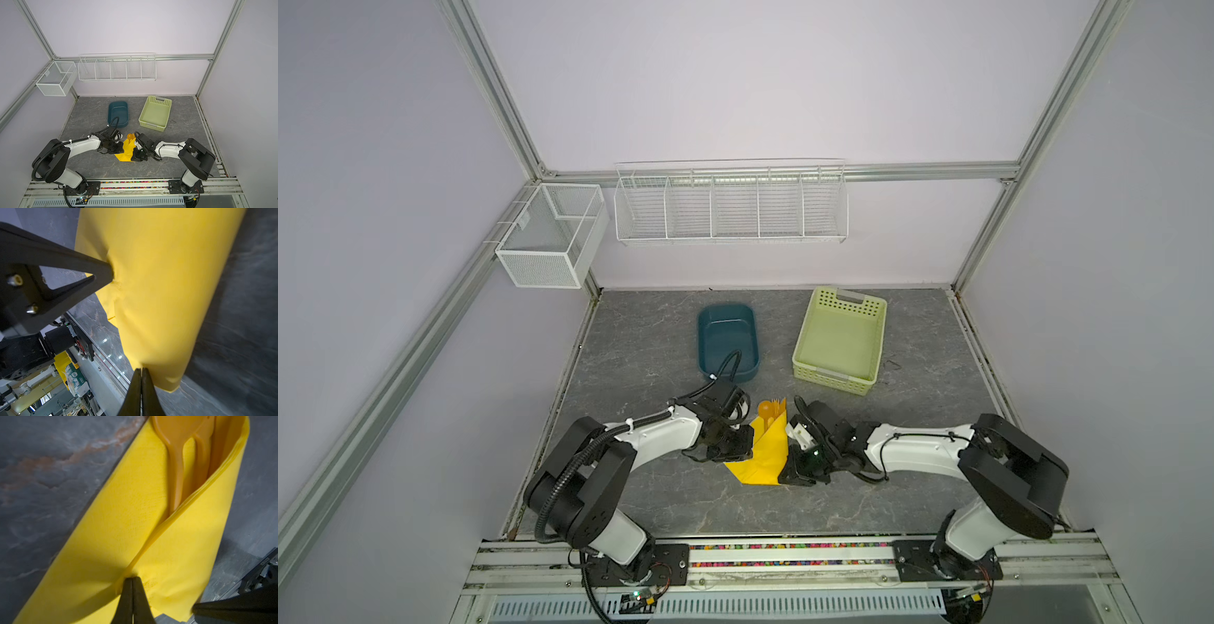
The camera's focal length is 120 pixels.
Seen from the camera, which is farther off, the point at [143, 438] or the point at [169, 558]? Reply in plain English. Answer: Between the point at [143, 438] and the point at [169, 558], the one lying at greater depth is the point at [169, 558].
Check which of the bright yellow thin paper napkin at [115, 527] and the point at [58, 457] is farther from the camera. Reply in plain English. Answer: Looking at the bright yellow thin paper napkin at [115, 527] and the point at [58, 457], the one further back is the bright yellow thin paper napkin at [115, 527].
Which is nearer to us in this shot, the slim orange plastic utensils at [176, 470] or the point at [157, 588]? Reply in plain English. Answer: Comparing how far the slim orange plastic utensils at [176, 470] and the point at [157, 588] are from the camera, the nearer is the slim orange plastic utensils at [176, 470].
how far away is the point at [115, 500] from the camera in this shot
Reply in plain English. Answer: Seen from the camera, the point at [115, 500] lies at a depth of 6.8 cm.
